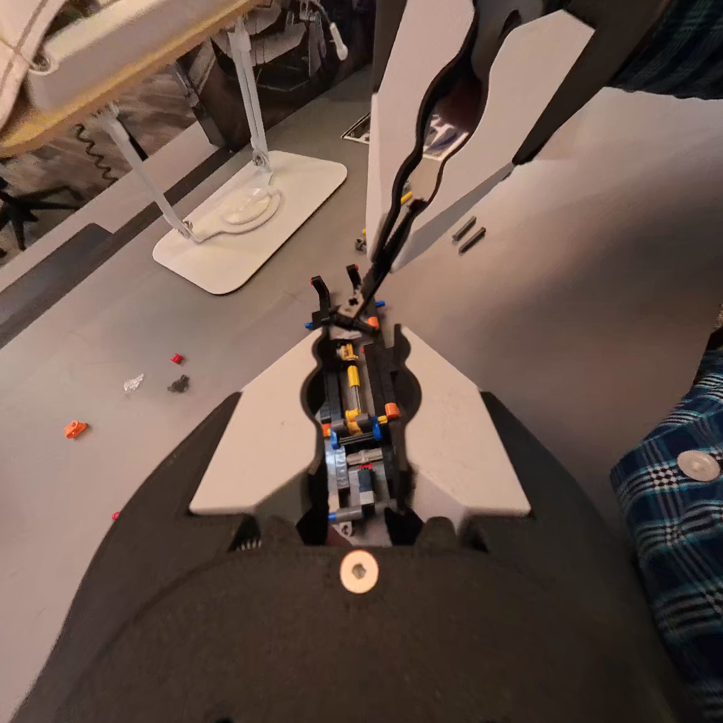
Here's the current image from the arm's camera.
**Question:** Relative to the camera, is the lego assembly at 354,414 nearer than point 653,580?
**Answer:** nope

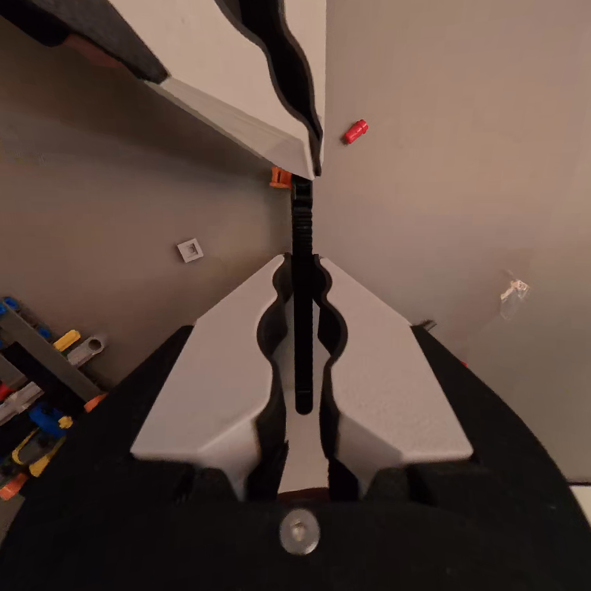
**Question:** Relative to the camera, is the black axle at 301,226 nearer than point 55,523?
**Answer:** nope

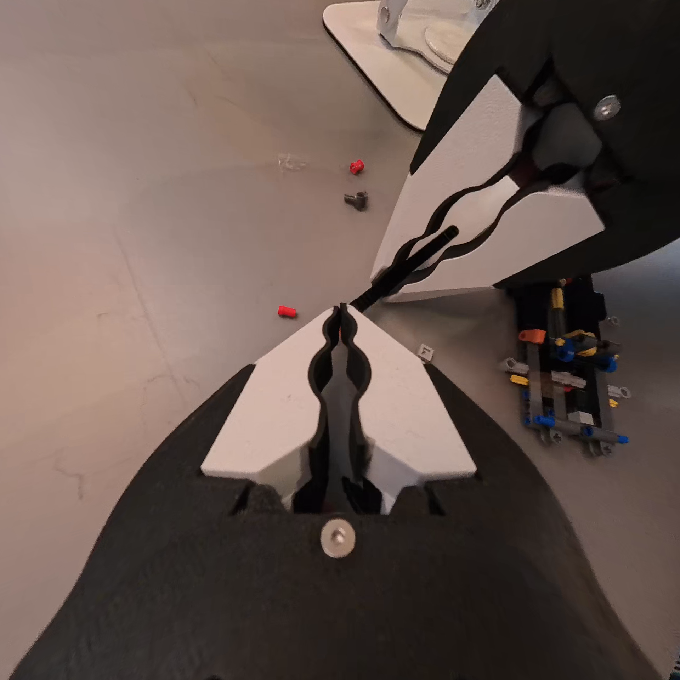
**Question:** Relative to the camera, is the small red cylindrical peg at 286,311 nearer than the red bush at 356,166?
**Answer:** yep

